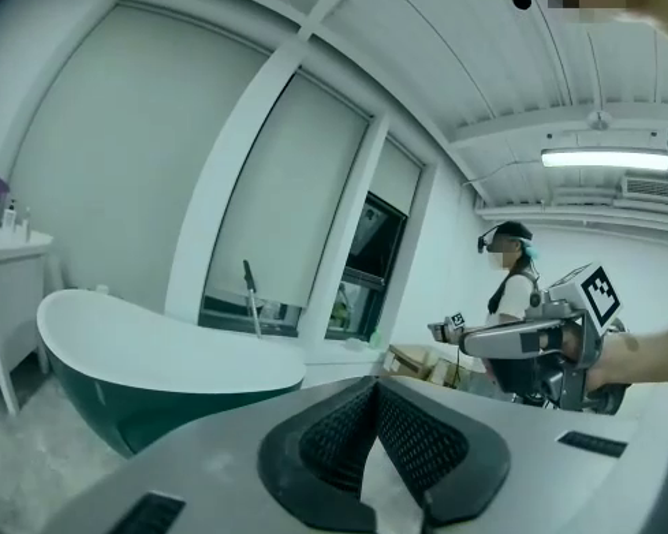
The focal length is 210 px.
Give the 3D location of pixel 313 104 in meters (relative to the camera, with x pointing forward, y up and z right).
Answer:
(1.493, 1.335, -0.212)

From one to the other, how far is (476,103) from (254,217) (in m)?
2.110

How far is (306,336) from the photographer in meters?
1.652

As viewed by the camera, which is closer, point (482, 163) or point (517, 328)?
point (517, 328)

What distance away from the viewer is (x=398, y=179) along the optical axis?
2013 millimetres

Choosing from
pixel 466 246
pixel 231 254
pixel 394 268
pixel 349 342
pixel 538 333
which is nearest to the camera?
pixel 538 333

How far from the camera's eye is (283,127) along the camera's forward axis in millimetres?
1432

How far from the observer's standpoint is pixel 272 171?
4.785 feet

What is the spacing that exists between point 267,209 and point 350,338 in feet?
4.754

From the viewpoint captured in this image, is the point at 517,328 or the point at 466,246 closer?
the point at 517,328

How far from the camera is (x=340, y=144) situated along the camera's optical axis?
1665mm

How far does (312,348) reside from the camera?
1575mm

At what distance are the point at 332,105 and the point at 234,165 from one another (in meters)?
1.039

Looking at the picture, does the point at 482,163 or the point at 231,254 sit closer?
the point at 231,254

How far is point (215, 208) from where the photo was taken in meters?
1.161

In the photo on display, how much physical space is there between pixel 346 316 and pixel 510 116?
2485 mm

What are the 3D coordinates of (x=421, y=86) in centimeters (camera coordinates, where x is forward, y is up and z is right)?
(142.2, 164.0, 70.7)

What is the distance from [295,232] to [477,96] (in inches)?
76.95

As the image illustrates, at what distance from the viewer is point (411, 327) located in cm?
207.6

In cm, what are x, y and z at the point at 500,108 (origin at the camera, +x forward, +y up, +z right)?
(122.0, 145.6, 139.8)

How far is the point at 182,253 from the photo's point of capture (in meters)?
1.101

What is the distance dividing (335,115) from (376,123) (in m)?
0.371

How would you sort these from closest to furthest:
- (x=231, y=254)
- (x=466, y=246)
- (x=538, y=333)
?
(x=538, y=333) < (x=231, y=254) < (x=466, y=246)
